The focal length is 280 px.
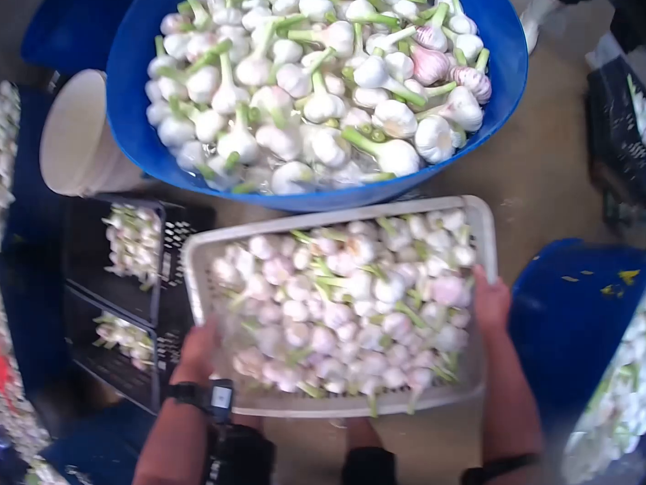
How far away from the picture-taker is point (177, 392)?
12.46 inches

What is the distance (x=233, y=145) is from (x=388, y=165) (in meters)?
0.206

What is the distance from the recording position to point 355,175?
14.52 inches

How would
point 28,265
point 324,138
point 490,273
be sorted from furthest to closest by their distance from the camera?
1. point 28,265
2. point 490,273
3. point 324,138

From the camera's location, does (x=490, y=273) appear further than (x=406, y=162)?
Yes

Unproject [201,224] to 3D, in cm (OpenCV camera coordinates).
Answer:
(-34.1, -5.5, 74.2)

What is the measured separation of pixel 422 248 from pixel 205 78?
1.503 feet

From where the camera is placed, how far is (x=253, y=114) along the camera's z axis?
0.333 m

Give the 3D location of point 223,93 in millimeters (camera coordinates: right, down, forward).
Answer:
(-133, -218, 343)

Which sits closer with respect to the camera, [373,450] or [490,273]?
[490,273]

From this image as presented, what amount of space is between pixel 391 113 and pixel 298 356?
1.416 ft

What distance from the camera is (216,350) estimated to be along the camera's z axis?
487 millimetres

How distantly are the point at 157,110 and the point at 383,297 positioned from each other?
0.481 m

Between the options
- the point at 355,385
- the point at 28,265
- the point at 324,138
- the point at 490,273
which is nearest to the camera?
the point at 324,138

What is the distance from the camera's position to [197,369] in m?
0.363

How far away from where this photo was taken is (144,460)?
0.693 ft

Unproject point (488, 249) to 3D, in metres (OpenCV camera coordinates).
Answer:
(0.273, 0.008, 0.399)

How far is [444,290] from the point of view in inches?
17.18

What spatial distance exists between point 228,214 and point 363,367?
52.6 centimetres

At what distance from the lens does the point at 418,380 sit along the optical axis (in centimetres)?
45.3

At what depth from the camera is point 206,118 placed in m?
0.363

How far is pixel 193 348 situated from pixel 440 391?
0.459 m

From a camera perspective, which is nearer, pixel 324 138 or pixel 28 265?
pixel 324 138
